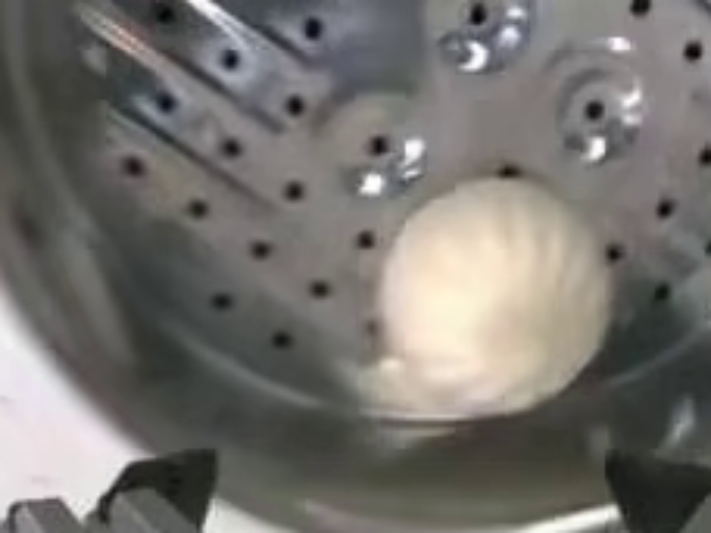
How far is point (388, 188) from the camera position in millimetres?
339

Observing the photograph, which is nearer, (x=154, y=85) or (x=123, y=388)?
(x=123, y=388)

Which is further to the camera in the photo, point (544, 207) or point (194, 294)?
point (194, 294)

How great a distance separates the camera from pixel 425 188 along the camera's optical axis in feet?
1.12

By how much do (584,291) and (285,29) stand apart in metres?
0.12

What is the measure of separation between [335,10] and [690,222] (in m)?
0.14

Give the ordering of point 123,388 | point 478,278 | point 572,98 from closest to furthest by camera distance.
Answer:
point 123,388
point 478,278
point 572,98

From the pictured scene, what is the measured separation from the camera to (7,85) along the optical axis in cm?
28.7

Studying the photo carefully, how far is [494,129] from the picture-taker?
336 millimetres

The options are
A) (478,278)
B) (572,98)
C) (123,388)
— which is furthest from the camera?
(572,98)

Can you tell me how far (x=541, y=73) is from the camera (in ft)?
1.09

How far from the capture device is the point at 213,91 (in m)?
0.32

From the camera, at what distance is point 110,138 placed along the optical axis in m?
0.32

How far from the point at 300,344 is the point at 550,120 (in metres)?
0.12

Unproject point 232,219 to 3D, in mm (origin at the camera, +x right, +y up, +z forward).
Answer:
(-41, 16, 337)

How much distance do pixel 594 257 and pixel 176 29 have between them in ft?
0.48

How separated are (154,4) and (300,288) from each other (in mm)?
105

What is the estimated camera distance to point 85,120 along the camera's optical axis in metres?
0.32

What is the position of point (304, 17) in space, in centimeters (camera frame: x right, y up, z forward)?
(-1.6, 7.8, 31.5)

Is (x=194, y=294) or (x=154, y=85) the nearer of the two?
(x=154, y=85)

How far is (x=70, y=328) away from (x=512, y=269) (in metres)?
0.13

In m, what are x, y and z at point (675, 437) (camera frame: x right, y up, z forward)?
(0.100, -0.053, 0.320)

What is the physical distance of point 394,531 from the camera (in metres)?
0.29
